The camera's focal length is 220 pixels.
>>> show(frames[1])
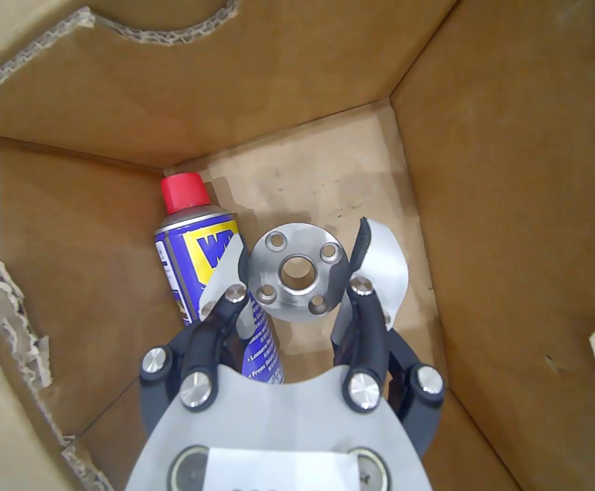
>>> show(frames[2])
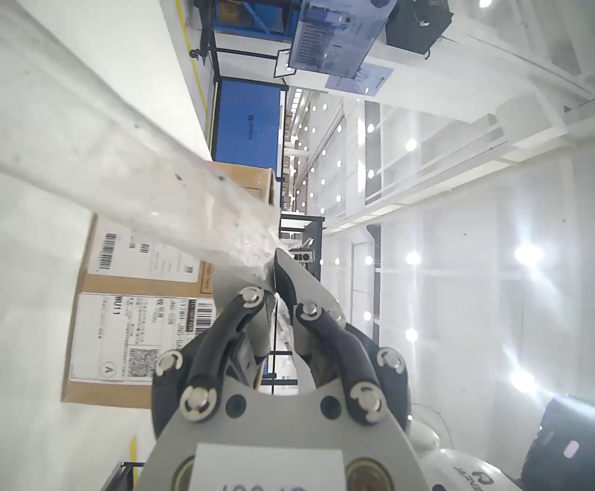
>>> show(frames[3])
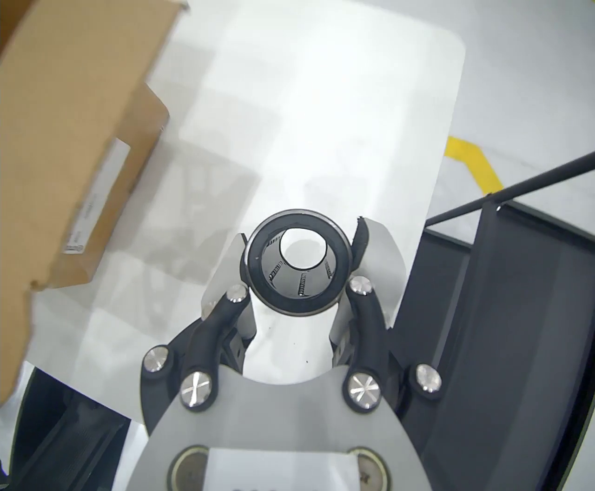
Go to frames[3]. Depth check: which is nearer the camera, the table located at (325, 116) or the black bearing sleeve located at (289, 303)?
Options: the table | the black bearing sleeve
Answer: the black bearing sleeve
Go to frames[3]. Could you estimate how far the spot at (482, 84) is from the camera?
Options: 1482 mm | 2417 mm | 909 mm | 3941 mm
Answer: 909 mm
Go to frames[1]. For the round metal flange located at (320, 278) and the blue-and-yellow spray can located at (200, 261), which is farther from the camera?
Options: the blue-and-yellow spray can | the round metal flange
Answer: the blue-and-yellow spray can
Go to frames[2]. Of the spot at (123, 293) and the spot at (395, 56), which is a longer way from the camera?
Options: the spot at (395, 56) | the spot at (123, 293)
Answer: the spot at (395, 56)
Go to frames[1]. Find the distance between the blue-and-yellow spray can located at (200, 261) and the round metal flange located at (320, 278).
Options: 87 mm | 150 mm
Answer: 87 mm
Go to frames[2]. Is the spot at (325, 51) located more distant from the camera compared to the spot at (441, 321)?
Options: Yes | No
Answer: No
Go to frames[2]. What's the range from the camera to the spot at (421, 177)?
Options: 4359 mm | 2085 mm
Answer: 4359 mm
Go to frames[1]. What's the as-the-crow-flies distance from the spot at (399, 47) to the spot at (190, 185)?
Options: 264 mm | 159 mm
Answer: 159 mm
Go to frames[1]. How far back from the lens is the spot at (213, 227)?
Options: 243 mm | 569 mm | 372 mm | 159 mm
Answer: 159 mm
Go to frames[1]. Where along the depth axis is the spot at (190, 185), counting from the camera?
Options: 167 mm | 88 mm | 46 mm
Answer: 167 mm
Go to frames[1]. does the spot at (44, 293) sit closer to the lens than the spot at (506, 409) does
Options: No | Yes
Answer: Yes
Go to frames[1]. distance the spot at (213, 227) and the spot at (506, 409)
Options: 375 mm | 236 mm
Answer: 236 mm
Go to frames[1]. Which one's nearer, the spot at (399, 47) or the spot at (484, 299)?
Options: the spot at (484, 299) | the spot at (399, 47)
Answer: the spot at (399, 47)
